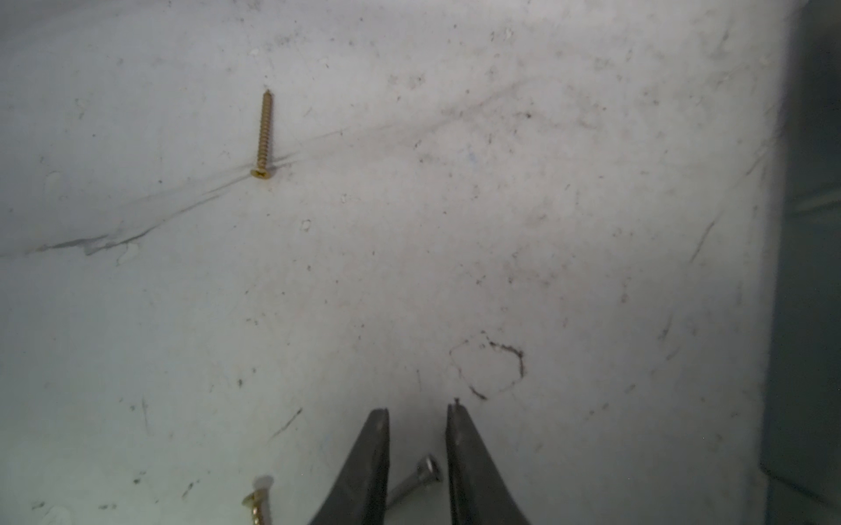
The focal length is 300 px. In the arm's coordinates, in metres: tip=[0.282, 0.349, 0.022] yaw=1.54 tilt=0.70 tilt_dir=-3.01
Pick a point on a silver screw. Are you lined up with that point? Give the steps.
Silver screw: pixel (421, 477)
Spot straight below the gripper: (414, 417)
Gap right in the image ≈ 0.003 m
Gap up in the image ≈ -0.017 m
Image right, in the arm's axes = (cos(yaw), sin(yaw)) = (cos(1.54), sin(1.54)) = (0.031, 1.000)
Image up, in the arm's axes = (-sin(yaw), cos(yaw)) = (-1.000, 0.031)
Move = gap right × image right + gap up × image up = 0.003 × (0.031, 1.000) + (-0.017) × (-1.000, 0.031) = (0.017, 0.002) m
New position = tip + move = (0.282, 0.349) + (0.017, 0.002) = (0.299, 0.351) m
Length of the move = √(0.017² + 0.002²) = 0.017 m
Lined up (within 0.02 m)? 0.017 < 0.02, so yes
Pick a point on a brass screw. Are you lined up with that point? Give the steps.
Brass screw: pixel (257, 506)
Spot straight below the gripper: (414, 417)
Gap right in the image ≈ -0.052 m
Gap up in the image ≈ -0.027 m
Image right, in the arm's axes = (cos(yaw), sin(yaw)) = (cos(1.54), sin(1.54)) = (0.031, 1.000)
Image up, in the arm's axes = (-sin(yaw), cos(yaw)) = (-1.000, 0.031)
Move = gap right × image right + gap up × image up = -0.052 × (0.031, 1.000) + (-0.027) × (-1.000, 0.031) = (0.025, -0.053) m
New position = tip + move = (0.282, 0.349) + (0.025, -0.053) = (0.307, 0.296) m
Length of the move = √(0.025² + (-0.053)²) = 0.059 m
Lined up (within 0.02 m)? 0.059 ≥ 0.02, so no
